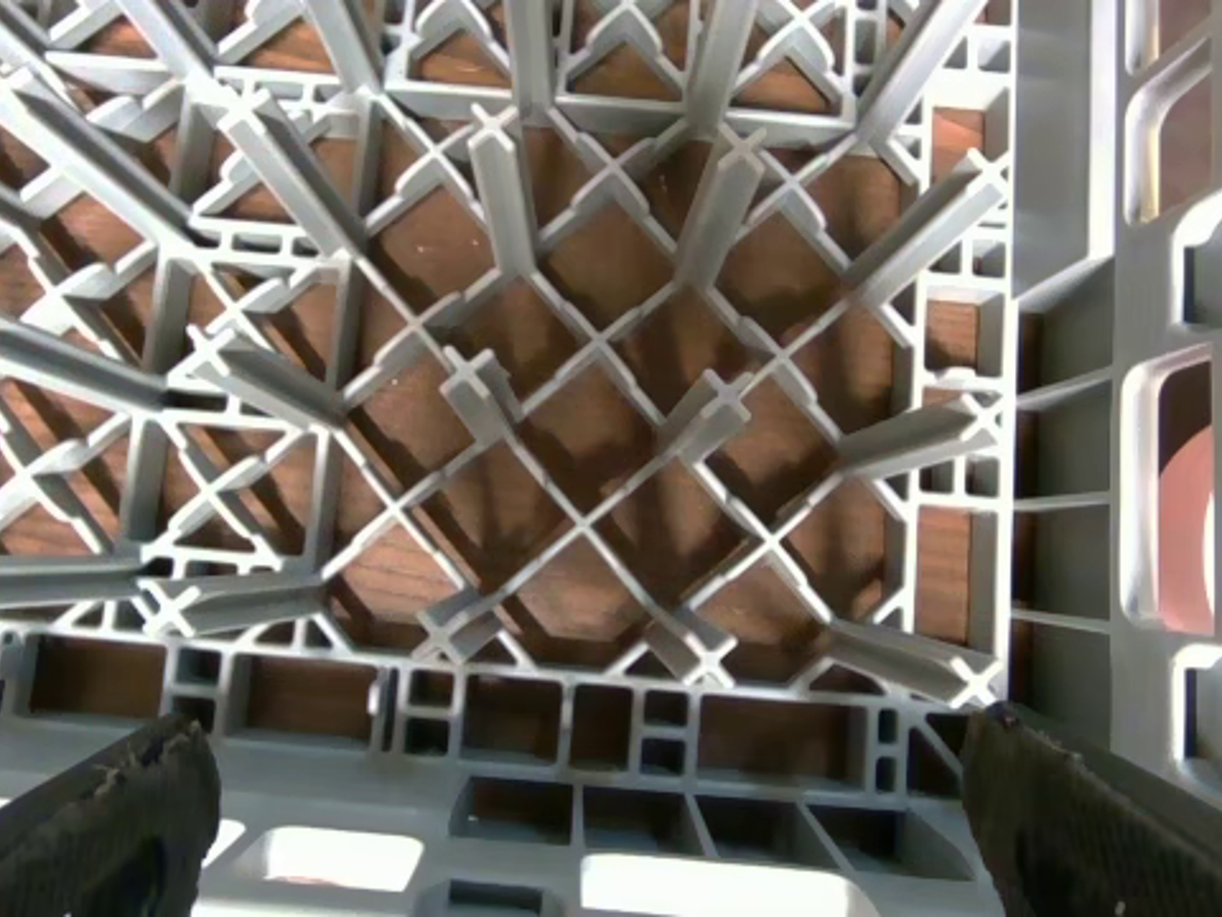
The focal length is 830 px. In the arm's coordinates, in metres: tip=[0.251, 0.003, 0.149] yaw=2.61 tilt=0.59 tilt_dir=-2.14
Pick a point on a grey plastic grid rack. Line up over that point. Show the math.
Grey plastic grid rack: at (1029, 238)
Where the gripper would land: (564, 642)
Gap right in the picture ≈ 0.137 m
Gap up in the picture ≈ 0.121 m
Picture right, in the arm's axes = (cos(yaw), sin(yaw)) = (cos(2.61), sin(2.61)) = (-0.862, 0.507)
Picture up, in the arm's axes = (-sin(yaw), cos(yaw)) = (-0.507, -0.862)
Move = gap right × picture right + gap up × picture up = 0.137 × (-0.862, 0.507) + 0.121 × (-0.507, -0.862) = (-0.179, -0.035) m
Target = tip + move = (0.251, 0.003) + (-0.179, -0.035) = (0.072, -0.032) m
Distance to move = √((-0.179)² + (-0.035)²) = 0.182 m
Lined up to begin with (within 0.02 m)? 0.182 ≥ 0.02, so no
